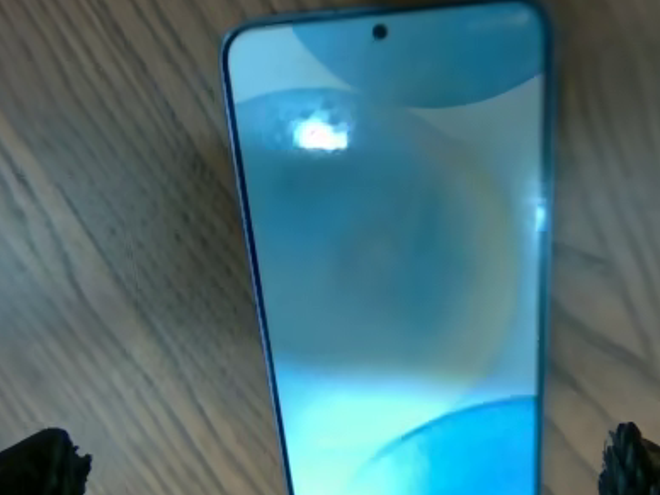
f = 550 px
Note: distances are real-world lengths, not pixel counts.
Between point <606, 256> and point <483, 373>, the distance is 4.5cm.
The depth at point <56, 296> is 16.4cm.
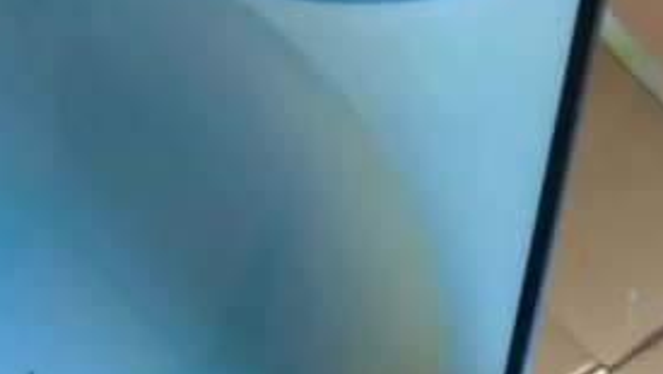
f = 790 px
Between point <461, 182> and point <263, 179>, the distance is 1.9cm.
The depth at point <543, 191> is 8.0cm.
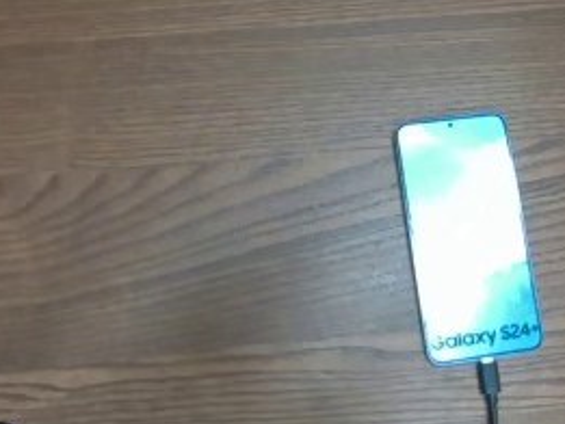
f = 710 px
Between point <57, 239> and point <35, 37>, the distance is 13.6cm.
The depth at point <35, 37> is 49.0cm.
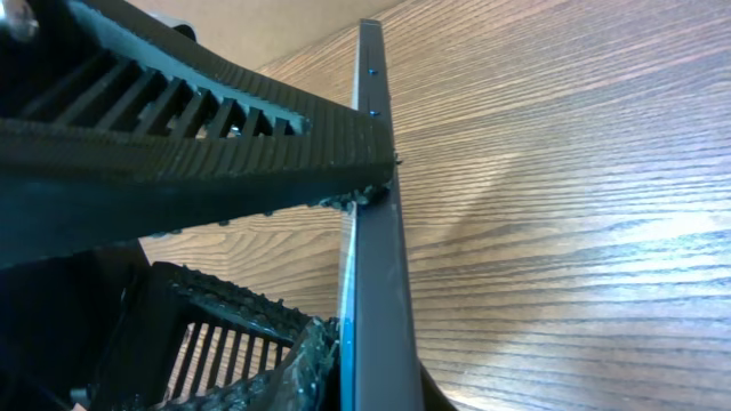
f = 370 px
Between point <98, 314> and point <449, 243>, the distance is 23.8cm.
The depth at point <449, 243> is 29.6cm.
